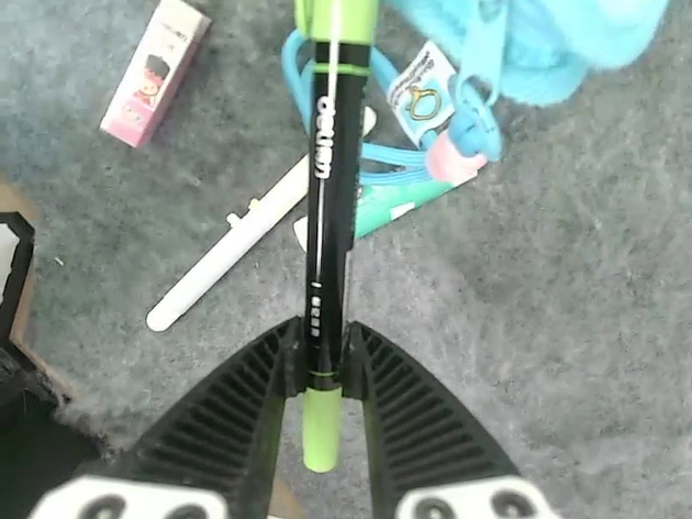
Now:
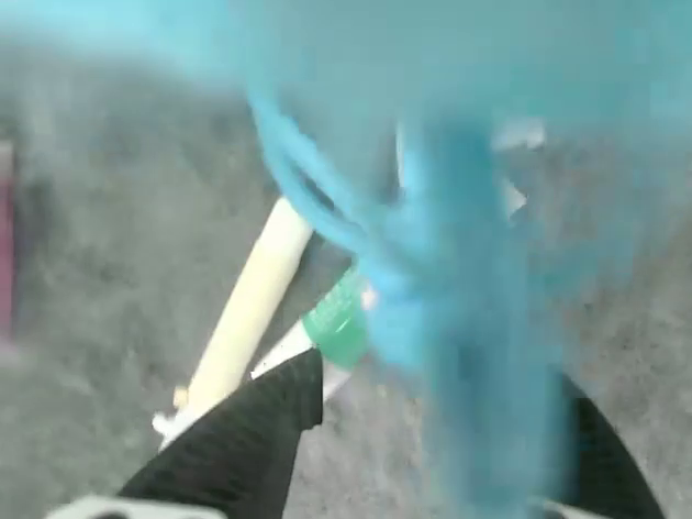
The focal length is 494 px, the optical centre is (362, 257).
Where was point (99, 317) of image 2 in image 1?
[215, 143]
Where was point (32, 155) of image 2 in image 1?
[222, 30]
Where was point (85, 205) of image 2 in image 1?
[240, 70]
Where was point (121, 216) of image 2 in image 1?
[258, 84]
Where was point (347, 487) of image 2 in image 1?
hidden
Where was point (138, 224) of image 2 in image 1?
[266, 93]
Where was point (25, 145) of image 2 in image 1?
[221, 23]
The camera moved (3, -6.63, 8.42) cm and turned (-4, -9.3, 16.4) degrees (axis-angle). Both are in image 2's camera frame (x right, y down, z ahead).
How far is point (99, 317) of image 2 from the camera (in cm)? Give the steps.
Match in image 1: (215, 143)
Lens distortion: small
Corrected for the turn = (215, 143) rotated by (4, 9.3, -16.4) degrees = (266, 146)
Disparity in y = 146 - 317 = -171 px
Pixels from centre = 146 - 257 = -111 px
Depth = (focal length · move down - pixels from centre · move ahead) / disparity = (494 · (-6.63) - (-111) · 8.42) / (-171) = (-3275.22 - (-934.62)) / (-171) = -2340.6 / (-171) = 13.7 cm
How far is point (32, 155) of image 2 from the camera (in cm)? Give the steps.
Match in image 1: (222, 30)
Lens distortion: small
Corrected for the turn = (222, 30) rotated by (4, 9.3, -16.4) degrees = (240, 36)
Disparity in x = 240 - 32 = 208 px
Pixels from centre = 240 - 362 = -122 px
Depth = (focal length · move right - pixels from centre · move ahead) / disparity = (494 · 3 - (-122) · 8.42) / 208 = (1482 - (-1027.24)) / 208 = 2509.24 / 208 = 12.1 cm
